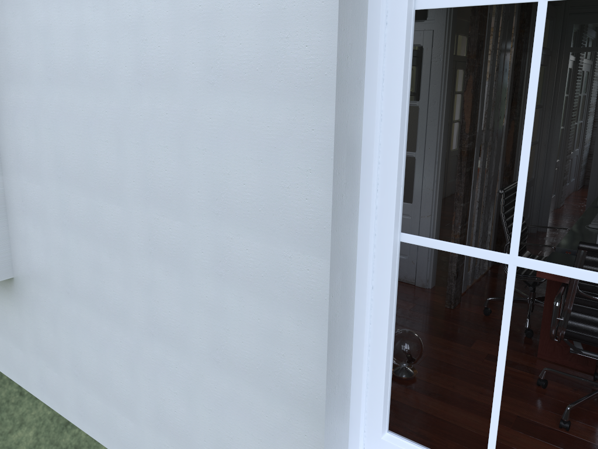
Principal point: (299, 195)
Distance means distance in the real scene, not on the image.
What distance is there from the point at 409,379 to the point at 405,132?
2.34 m

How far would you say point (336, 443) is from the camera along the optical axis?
4.55 ft

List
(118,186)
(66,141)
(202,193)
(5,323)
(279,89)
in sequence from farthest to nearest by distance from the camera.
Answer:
(5,323)
(66,141)
(118,186)
(202,193)
(279,89)

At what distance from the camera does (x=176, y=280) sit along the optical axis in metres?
2.01

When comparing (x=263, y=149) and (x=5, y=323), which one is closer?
(x=263, y=149)

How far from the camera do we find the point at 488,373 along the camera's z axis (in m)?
3.25

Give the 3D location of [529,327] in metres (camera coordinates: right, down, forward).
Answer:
(1.65, 0.95, 3.70)

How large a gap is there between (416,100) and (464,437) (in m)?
2.64

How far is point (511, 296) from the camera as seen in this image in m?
1.15

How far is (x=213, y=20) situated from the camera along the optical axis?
5.47 feet

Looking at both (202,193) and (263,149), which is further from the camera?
(202,193)

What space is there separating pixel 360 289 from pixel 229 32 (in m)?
0.90

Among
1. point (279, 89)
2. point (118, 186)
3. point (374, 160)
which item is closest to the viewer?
point (374, 160)

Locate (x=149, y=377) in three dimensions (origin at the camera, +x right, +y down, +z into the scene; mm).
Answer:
(-643, 785, 2229)

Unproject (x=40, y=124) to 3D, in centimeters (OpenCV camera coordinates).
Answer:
(-121, -33, 242)

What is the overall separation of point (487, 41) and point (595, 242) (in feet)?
5.53

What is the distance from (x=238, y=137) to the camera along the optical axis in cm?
169

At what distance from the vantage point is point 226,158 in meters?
1.74

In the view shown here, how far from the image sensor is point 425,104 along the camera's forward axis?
169 inches

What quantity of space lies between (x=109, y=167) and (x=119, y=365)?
92 centimetres

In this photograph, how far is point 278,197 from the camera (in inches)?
64.1

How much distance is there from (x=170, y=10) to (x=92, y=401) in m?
1.93

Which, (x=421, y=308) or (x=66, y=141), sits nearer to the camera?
(x=66, y=141)
